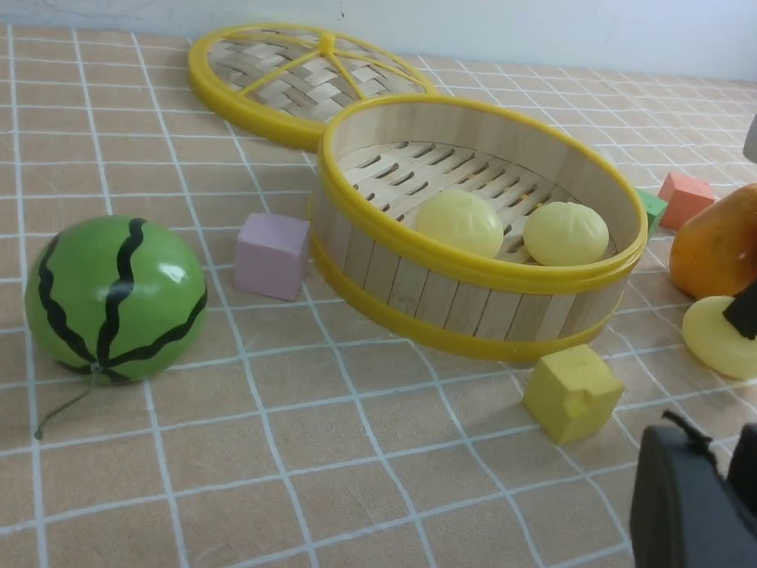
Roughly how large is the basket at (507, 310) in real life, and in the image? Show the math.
True size: about 19.3 cm
Opposite edges: (321, 179), (626, 280)
Size in the image = sqrt((626 - 321)^2 + (280 - 179)^2) = 321 px
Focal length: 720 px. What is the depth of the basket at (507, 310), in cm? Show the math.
Distance from the camera = focal length * true size / size in the image = 720 * 19.3 / 321 = 43.3 cm
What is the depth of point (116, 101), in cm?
55.5
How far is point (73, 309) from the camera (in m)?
0.304
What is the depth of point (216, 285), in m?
0.421
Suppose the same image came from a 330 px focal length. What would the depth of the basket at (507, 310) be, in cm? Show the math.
Distance from the camera = focal length * true size / size in the image = 330 * 19.3 / 321 = 19.8 cm
